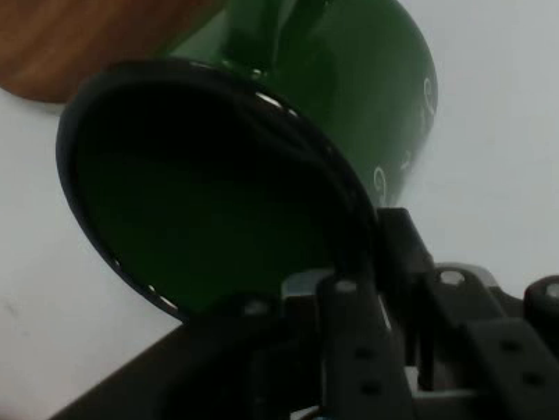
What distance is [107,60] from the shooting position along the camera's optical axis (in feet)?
1.051

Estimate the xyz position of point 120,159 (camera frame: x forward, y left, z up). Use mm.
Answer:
(222, 42, 13)

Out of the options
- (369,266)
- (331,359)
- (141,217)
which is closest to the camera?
(331,359)

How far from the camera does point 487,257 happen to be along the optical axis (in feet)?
0.906

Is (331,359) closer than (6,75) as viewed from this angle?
Yes

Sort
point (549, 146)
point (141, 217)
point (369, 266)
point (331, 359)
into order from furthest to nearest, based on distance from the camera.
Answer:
point (549, 146) → point (141, 217) → point (369, 266) → point (331, 359)

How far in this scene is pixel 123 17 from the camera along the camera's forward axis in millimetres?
316

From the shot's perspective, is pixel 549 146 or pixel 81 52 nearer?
pixel 549 146

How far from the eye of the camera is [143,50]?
31.4 cm

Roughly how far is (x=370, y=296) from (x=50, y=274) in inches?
9.17

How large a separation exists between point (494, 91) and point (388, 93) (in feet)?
0.245

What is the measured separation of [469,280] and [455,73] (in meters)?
0.142

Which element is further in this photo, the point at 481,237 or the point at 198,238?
the point at 481,237

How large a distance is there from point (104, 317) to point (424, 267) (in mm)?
203

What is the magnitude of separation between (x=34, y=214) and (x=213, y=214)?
14.2 centimetres

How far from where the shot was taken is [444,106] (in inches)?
11.09

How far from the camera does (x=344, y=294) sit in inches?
5.77

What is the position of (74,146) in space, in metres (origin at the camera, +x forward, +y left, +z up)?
(0.202, 0.050, 0.015)

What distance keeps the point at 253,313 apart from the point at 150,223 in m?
0.095

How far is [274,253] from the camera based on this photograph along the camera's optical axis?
0.784 feet

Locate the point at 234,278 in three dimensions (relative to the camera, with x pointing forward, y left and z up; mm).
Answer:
(240, 13, -20)

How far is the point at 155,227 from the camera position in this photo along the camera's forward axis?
23.5 cm

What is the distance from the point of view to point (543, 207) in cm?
26.9
